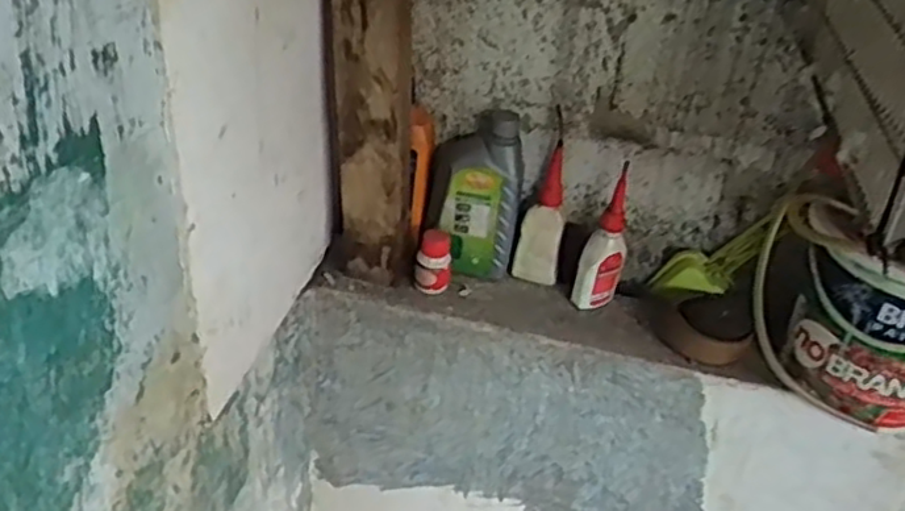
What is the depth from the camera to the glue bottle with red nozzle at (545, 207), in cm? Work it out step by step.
Edges: (559, 105), (532, 282)
True size parallel to the image plane ≈ 21.3 cm
Size in pixels = √((559 − 532)² + (282 − 105)²) = 179 px
Focal length ≈ 830 px
Depth = focal length × true size / size in pixels = 830 × 21.3 / 179 = 98.8 cm
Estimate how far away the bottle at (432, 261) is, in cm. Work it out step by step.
Edges: (433, 228), (432, 295)
True size parallel to the image plane ≈ 7.9 cm
Size in pixels = √((433 − 432)² + (295 − 228)²) = 67 px
Depth = focal length × true size / size in pixels = 830 × 7.9 / 67 = 97.9 cm
